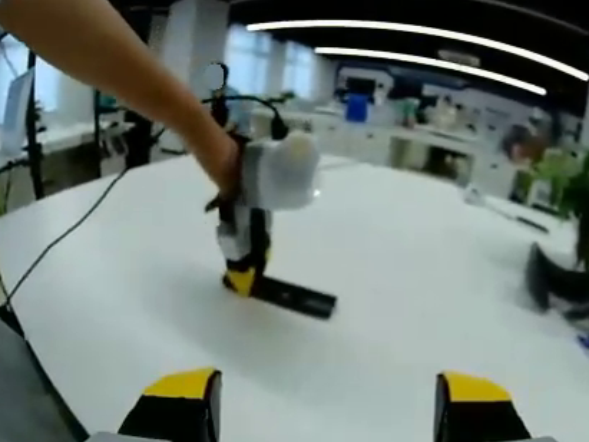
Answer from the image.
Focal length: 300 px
- How far off is pixel (264,198) from whoever took this picture in feet? Round it. Spell it out.
- One foot.
- Please tell me the depth of pixel (389,75) as seen from the camera. [feet] Round it. Spell it out.
- Sixteen feet.
- Depth-wise, the white table at pixel (437,287) or pixel (489,191): which comes first?
- The white table at pixel (437,287).
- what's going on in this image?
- A person's arm reaches over a large white table in an office or lab, with a yellow-tipped hand-held gripper at a long flat black object.
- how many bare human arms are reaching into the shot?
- just one
- From the camera, how far is the remote at pixel (297,297) in feet? Round it. Spell it out.
- One foot.
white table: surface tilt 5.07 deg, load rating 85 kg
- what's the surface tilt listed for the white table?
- 5.07 deg
